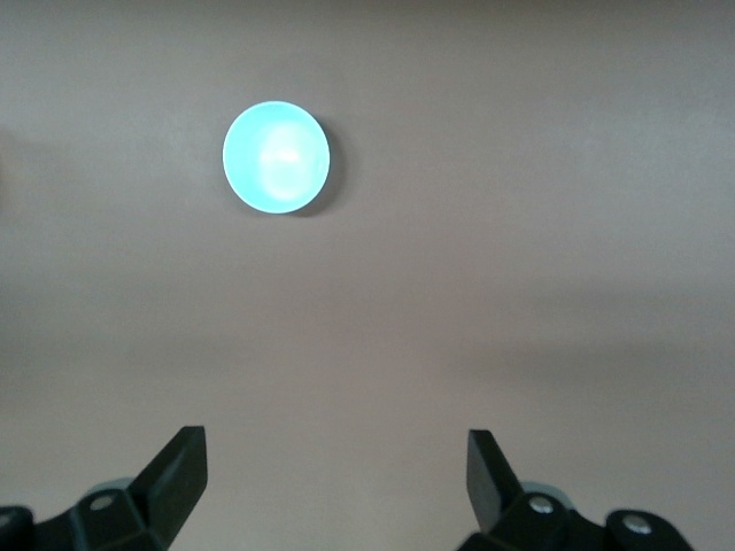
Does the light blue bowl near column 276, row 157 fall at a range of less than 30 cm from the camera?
no
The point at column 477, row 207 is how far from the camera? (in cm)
52.4 cm
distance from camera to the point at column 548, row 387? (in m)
0.555 m
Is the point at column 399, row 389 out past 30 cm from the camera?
yes
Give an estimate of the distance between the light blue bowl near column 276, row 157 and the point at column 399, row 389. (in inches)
12.8 in
